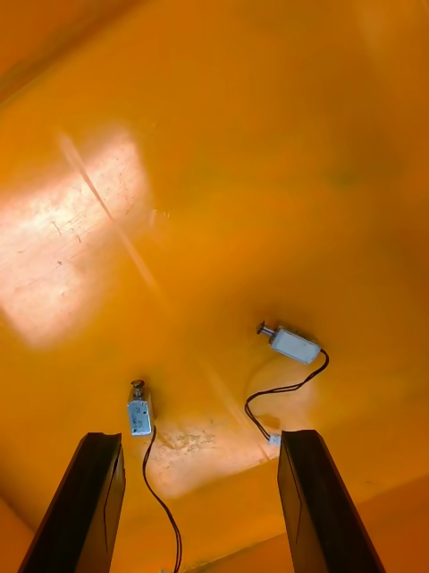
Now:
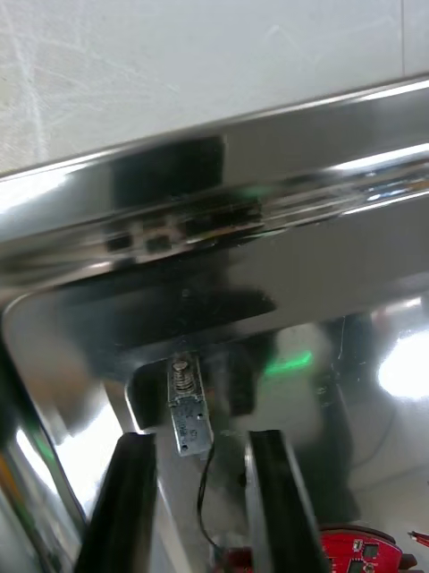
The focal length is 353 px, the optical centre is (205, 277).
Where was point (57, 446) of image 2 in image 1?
out of view
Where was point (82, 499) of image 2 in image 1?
out of view
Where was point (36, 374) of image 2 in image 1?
out of view
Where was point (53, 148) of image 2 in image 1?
out of view
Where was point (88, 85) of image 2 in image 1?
out of view
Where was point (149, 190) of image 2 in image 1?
out of view
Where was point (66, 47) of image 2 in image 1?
out of view
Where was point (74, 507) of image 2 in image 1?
out of view
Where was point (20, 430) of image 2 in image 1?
out of view
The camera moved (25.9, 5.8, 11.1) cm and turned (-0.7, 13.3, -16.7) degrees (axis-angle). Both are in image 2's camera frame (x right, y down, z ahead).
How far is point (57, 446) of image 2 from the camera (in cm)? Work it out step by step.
Same point in image 1: out of view, so can't triangulate
Depth ≈ 11.2 cm
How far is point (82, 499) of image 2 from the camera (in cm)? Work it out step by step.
Same point in image 1: out of view, so can't triangulate
Depth ≈ 11.9 cm
